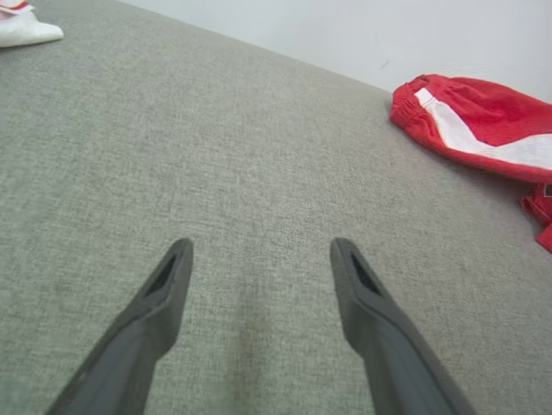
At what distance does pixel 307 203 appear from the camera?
197mm

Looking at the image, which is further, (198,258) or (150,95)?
(150,95)

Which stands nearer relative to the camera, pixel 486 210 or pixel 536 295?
pixel 536 295

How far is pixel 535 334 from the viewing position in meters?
0.199

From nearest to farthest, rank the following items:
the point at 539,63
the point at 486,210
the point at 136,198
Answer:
the point at 136,198
the point at 486,210
the point at 539,63

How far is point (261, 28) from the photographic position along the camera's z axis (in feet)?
1.820

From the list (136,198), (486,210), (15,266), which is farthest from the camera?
(486,210)

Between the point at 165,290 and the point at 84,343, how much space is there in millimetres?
60

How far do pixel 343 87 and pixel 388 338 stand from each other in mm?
327

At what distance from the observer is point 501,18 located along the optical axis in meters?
0.584

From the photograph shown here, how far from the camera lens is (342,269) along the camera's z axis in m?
0.093

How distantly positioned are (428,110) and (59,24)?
297 millimetres

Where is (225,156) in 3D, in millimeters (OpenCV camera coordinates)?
(-29, -29, 199)

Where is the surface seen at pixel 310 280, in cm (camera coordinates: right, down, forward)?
(1.6, 3.4, 16.5)

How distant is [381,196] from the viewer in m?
0.227

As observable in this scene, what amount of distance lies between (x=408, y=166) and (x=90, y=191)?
218mm

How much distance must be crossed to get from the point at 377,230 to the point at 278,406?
11.2 cm

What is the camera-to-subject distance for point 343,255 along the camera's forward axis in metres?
0.096

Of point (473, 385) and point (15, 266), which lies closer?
point (15, 266)

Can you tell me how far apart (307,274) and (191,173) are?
0.078 meters

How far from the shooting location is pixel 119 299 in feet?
0.424

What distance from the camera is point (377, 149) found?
27.1 cm

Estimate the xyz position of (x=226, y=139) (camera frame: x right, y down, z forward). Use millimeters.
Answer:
(-30, -41, 210)
